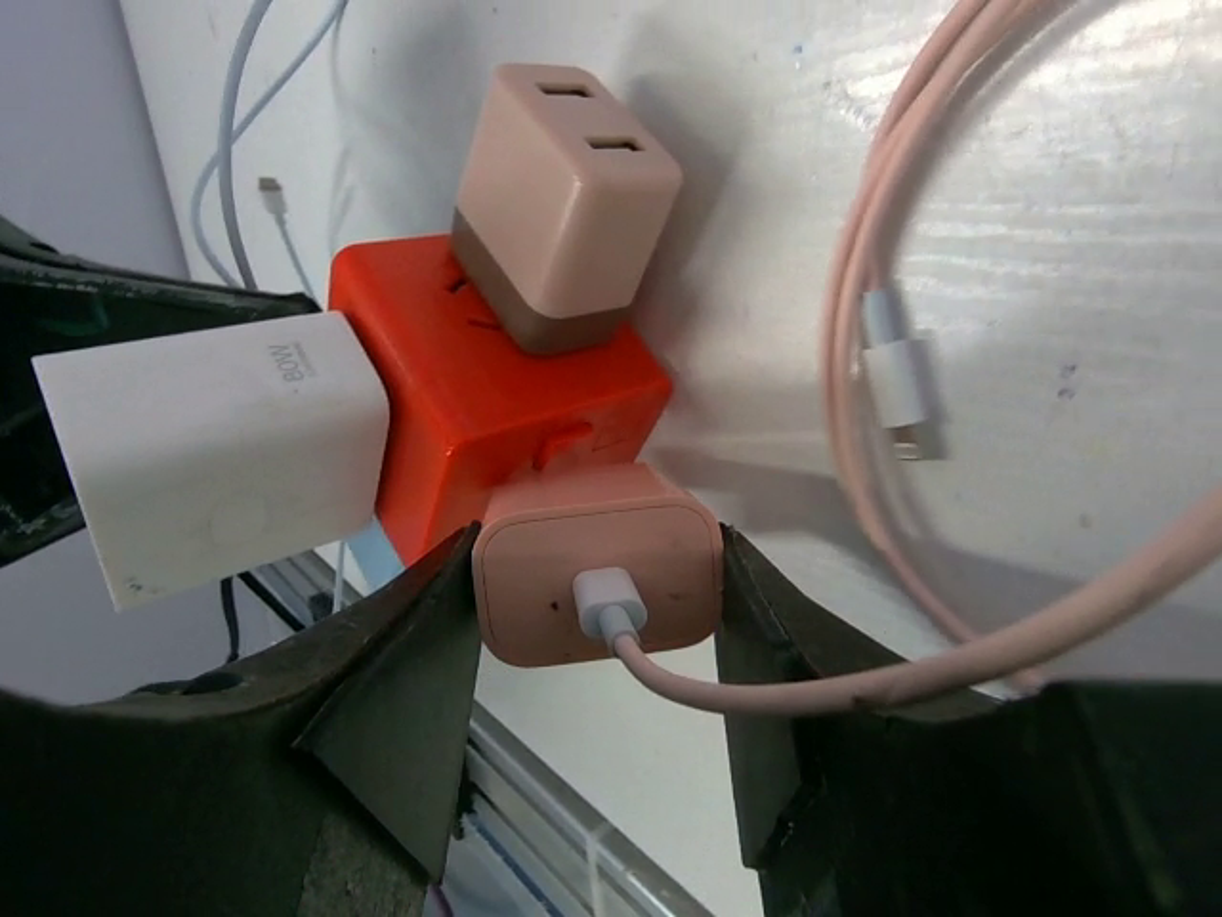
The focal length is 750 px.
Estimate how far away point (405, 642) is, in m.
0.09
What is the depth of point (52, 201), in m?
0.53
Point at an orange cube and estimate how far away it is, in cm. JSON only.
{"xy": [506, 411], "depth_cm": 14.8}
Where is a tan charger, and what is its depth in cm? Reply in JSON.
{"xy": [568, 201], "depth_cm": 13.4}
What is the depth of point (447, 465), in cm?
14.3
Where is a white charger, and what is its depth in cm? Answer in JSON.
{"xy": [210, 459], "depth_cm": 13.5}
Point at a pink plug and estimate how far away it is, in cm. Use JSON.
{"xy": [526, 589], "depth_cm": 12.5}
